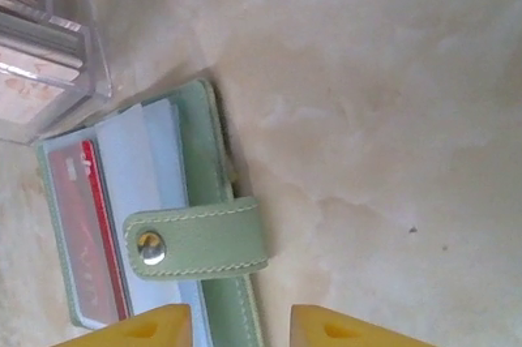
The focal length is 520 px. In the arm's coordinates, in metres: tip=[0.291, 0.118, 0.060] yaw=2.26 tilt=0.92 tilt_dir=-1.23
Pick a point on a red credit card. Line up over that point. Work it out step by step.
Red credit card: pixel (92, 283)
Spot straight below the gripper: (399, 259)
Offset right in the image ~ -0.154 m
Offset up in the image ~ -0.060 m
Image right, in the arm's axes = (cos(yaw), sin(yaw)) = (cos(2.26), sin(2.26)) = (-0.636, 0.772)
Image up, in the arm's axes = (-sin(yaw), cos(yaw)) = (-0.772, -0.636)
Move = offset right * image right + offset up * image up = -0.154 * (-0.636, 0.772) + (-0.060) * (-0.772, -0.636) = (0.144, -0.081) m
Target = tip + move = (0.291, 0.118) + (0.144, -0.081) = (0.435, 0.037) m
Length of the move = sqrt(0.144**2 + (-0.081)**2) = 0.165 m
Lined up before moving (within 0.02 m)? 0.165 >= 0.02, so no
